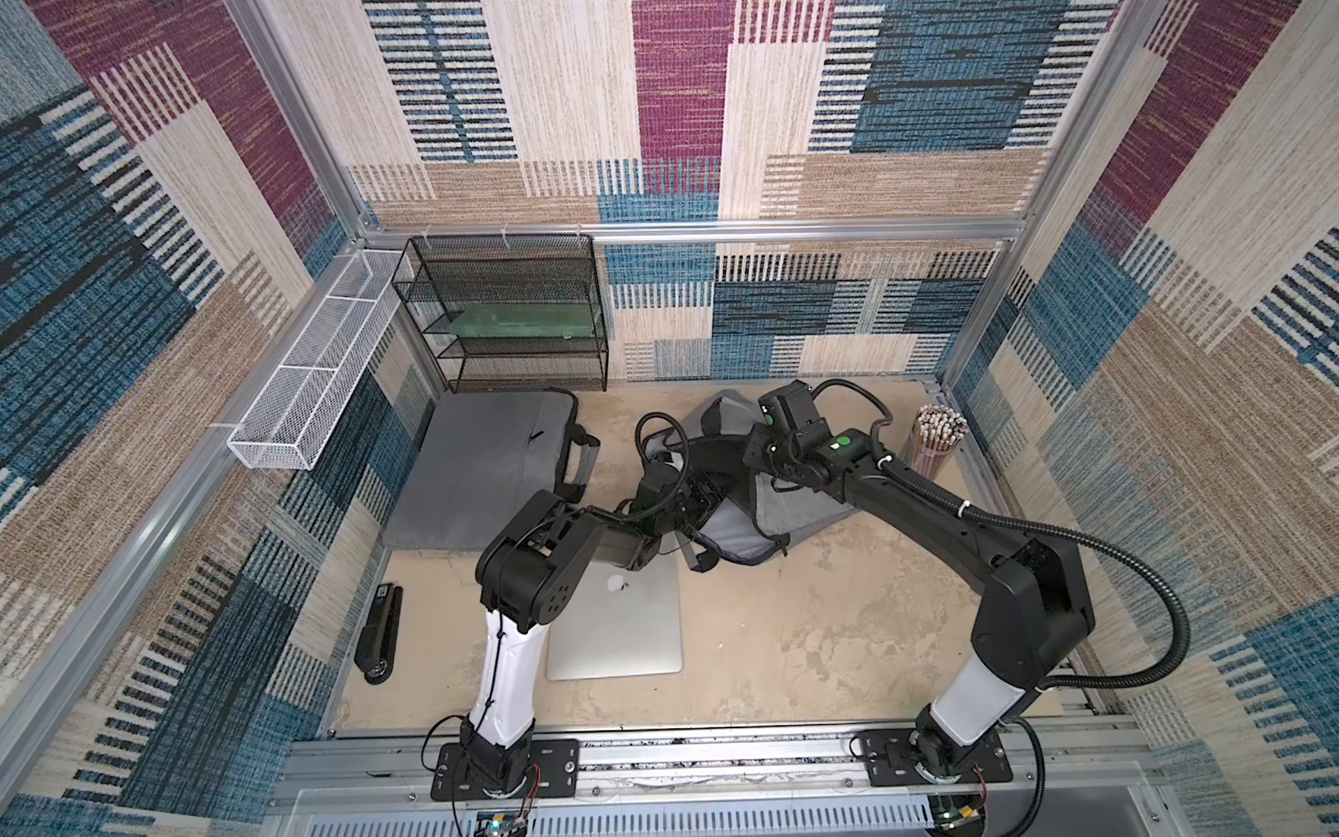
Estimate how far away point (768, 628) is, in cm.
87.5
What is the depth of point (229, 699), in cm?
67.3
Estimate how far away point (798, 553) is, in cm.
93.6
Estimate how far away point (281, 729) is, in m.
0.760
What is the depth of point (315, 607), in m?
0.834
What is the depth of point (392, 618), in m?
0.887
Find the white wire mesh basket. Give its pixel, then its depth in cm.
(289, 425), 71.6 cm
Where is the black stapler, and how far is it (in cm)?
(374, 653), 80.3 cm
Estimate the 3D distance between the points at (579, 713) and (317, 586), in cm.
45.9
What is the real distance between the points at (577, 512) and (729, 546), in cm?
39.3
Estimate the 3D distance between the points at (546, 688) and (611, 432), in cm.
53.0
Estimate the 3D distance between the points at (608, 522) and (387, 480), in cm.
61.2
